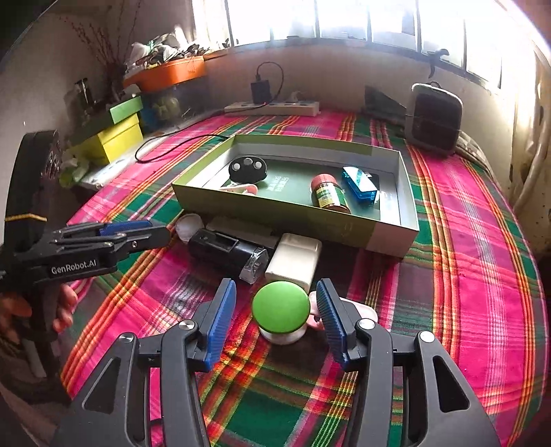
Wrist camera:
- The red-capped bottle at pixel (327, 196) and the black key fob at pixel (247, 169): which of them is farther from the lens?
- The black key fob, it's more distant.
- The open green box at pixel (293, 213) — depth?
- Depth: 0.171 m.
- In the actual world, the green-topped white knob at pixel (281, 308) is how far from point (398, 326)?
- Straight line: 0.089 m.
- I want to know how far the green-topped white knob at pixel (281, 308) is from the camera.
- I'd estimate 0.114 m.
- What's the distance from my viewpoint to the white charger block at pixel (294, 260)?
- About 0.150 m.
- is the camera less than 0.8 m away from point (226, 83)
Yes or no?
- Yes.
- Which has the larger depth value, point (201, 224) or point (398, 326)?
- Point (201, 224) is the farther one.
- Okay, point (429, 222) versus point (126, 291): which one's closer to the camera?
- Looks like point (126, 291).
